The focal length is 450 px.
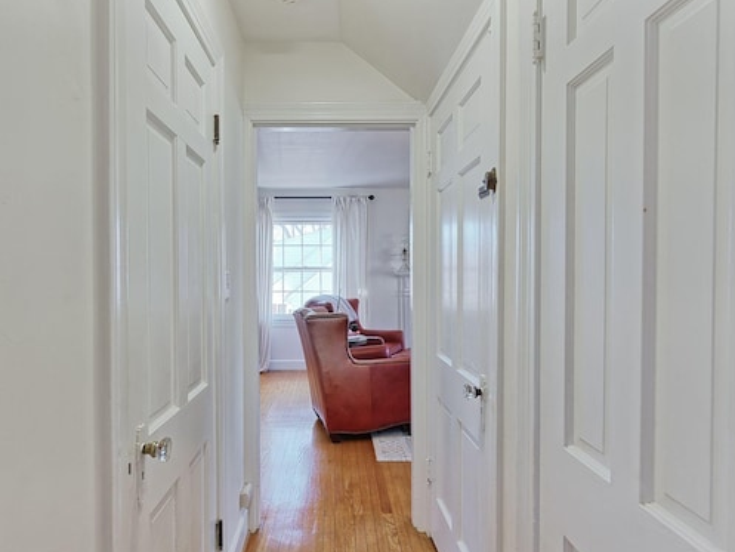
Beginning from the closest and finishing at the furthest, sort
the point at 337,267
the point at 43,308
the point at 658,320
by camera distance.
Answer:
1. the point at 43,308
2. the point at 658,320
3. the point at 337,267

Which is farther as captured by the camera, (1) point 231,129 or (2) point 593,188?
(1) point 231,129

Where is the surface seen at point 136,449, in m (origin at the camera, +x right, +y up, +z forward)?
(-0.46, -0.35, 0.86)

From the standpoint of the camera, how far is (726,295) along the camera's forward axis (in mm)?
590

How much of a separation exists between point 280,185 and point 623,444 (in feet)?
17.5

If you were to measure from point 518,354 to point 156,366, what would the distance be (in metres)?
0.88

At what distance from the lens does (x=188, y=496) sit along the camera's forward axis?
3.99ft

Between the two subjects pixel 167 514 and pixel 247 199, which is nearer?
pixel 167 514

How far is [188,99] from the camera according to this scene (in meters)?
1.28

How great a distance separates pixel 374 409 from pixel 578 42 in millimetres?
2938

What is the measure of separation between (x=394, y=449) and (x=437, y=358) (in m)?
1.47

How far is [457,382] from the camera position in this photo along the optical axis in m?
1.72

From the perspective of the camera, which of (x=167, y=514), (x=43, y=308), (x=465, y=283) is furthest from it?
(x=465, y=283)

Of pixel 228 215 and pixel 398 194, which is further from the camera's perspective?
pixel 398 194

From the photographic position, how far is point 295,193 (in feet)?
19.3

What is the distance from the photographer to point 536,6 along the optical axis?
107cm

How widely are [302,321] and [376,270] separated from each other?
8.88ft

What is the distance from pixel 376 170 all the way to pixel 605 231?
4306 millimetres

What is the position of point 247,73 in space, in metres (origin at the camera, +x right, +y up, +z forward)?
(-0.58, 0.98, 2.13)

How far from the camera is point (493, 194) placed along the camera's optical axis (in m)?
1.36

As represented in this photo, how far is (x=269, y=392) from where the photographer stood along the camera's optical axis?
15.7ft

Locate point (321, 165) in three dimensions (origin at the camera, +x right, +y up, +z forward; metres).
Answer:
(-0.49, 1.16, 4.65)

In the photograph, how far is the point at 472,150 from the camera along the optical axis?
5.09ft
